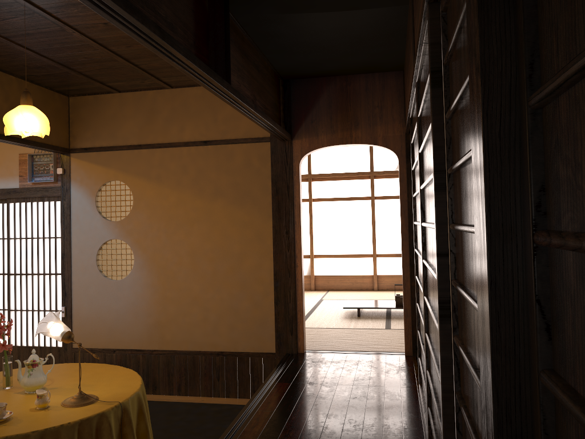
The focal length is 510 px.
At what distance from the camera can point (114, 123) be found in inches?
204

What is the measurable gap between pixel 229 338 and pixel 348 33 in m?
2.98

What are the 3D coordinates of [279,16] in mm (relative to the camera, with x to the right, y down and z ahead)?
(-88, -1239, 3331)

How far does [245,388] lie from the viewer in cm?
483

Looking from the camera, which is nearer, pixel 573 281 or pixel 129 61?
pixel 573 281

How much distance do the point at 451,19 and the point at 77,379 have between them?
3.04 metres

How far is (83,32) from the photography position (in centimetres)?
358

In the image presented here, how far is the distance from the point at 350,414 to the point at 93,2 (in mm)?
2724

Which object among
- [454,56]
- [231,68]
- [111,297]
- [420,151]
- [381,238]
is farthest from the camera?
[381,238]

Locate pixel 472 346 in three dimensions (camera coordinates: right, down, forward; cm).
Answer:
(51, 40, 143)

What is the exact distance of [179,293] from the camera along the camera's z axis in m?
4.99

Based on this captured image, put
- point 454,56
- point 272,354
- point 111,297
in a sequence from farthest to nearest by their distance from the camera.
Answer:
point 111,297 → point 272,354 → point 454,56

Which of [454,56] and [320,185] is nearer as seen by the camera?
[454,56]

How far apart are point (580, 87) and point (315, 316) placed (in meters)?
6.19

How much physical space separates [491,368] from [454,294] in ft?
3.38

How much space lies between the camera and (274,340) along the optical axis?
4.79 meters

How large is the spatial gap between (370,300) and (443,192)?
538cm

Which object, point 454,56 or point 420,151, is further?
point 420,151

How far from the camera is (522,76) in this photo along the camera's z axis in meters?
0.74

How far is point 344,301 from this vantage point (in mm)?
7684

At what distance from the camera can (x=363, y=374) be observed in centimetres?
405

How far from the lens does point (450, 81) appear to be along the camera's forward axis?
5.74 feet

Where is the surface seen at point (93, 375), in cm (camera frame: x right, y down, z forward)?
(-131, 113, 334)
